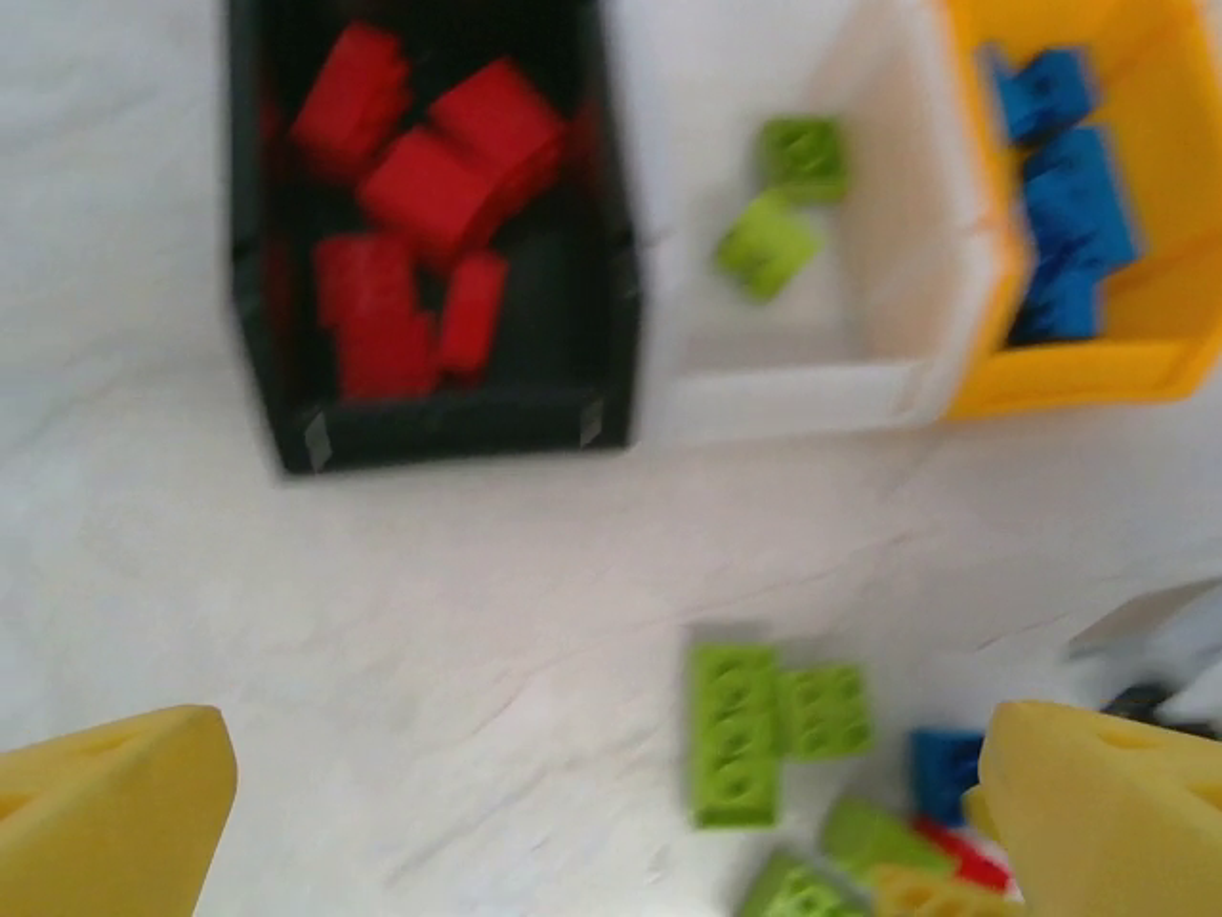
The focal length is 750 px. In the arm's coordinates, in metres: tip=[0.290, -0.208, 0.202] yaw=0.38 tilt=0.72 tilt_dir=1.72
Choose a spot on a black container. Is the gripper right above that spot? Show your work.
Black container: pixel (558, 386)
Spot straight below the gripper: (502, 680)
Gap right in the picture ≈ 0.013 m
Gap up in the picture ≈ 0.096 m
Picture right, in the arm's axes = (cos(yaw), sin(yaw)) = (cos(0.38), sin(0.38)) = (0.929, 0.371)
Picture up, in the arm's axes = (-sin(yaw), cos(yaw)) = (-0.371, 0.929)
Move = gap right * picture right + gap up * picture up = 0.013 * (0.929, 0.371) + 0.096 * (-0.371, 0.929) = (-0.024, 0.094) m
Target = tip + move = (0.290, -0.208) + (-0.024, 0.094) = (0.266, -0.114) m
Length of the move = sqrt((-0.024)^2 + 0.094^2) = 0.097 m
Lined up (within 0.02 m)? 0.097 >= 0.02, so no
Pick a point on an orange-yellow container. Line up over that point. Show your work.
Orange-yellow container: pixel (1152, 52)
Spot straight below the gripper: (502, 680)
Gap right in the picture ≈ 0.254 m
Gap up in the picture ≈ 0.246 m
Picture right, in the arm's axes = (cos(yaw), sin(yaw)) = (cos(0.38), sin(0.38)) = (0.929, 0.371)
Picture up, in the arm's axes = (-sin(yaw), cos(yaw)) = (-0.371, 0.929)
Move = gap right * picture right + gap up * picture up = 0.254 * (0.929, 0.371) + 0.246 * (-0.371, 0.929) = (0.145, 0.323) m
Target = tip + move = (0.290, -0.208) + (0.145, 0.323) = (0.435, 0.115) m
Length of the move = sqrt(0.145^2 + 0.323^2) = 0.354 m
Lined up before the move (within 0.02 m)? 0.354 >= 0.02, so no
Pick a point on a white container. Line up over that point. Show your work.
White container: pixel (863, 344)
Spot straight below the gripper: (502, 680)
Gap right in the picture ≈ 0.148 m
Gap up in the picture ≈ 0.135 m
Picture right, in the arm's axes = (cos(yaw), sin(yaw)) = (cos(0.38), sin(0.38)) = (0.929, 0.371)
Picture up, in the arm's axes = (-sin(yaw), cos(yaw)) = (-0.371, 0.929)
Move = gap right * picture right + gap up * picture up = 0.148 * (0.929, 0.371) + 0.135 * (-0.371, 0.929) = (0.087, 0.180) m
Target = tip + move = (0.290, -0.208) + (0.087, 0.180) = (0.377, -0.028) m
Length of the move = sqrt(0.087^2 + 0.180^2) = 0.200 m
Lined up before the move (within 0.02 m)? 0.200 >= 0.02, so no
